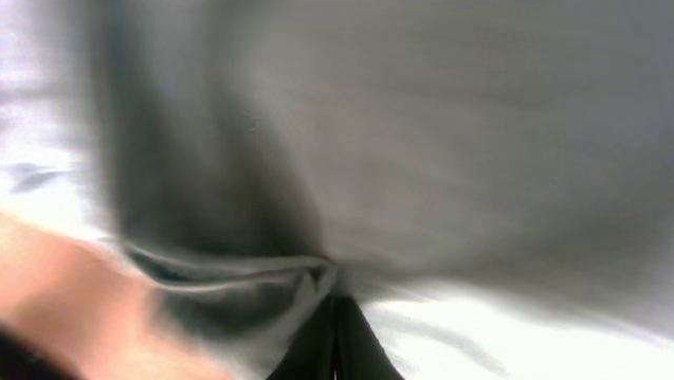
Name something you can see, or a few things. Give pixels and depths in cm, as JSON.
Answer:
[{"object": "grey fabric", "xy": [263, 279], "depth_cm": 12.5}]

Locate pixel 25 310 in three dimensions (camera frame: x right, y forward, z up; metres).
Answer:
(-0.241, 0.262, -0.093)

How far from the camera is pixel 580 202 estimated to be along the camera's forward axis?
7.1 cm

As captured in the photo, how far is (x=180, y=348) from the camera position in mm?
180

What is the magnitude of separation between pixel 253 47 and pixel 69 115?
0.089m

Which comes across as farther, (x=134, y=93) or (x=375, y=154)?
(x=134, y=93)

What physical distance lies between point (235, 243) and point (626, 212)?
110 millimetres

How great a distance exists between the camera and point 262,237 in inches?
4.55

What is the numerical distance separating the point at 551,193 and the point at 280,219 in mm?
73

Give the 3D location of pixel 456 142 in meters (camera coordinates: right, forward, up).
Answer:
(0.026, 0.076, 0.010)

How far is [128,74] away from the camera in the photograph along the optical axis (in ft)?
0.348

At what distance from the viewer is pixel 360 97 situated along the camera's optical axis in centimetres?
8.0

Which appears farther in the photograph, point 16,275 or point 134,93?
point 16,275

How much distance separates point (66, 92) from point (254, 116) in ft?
0.259

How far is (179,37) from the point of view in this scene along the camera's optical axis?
0.092m

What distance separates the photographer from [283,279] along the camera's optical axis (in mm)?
120

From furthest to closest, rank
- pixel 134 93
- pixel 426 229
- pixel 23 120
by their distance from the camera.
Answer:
1. pixel 23 120
2. pixel 134 93
3. pixel 426 229

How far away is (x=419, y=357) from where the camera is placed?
110 millimetres
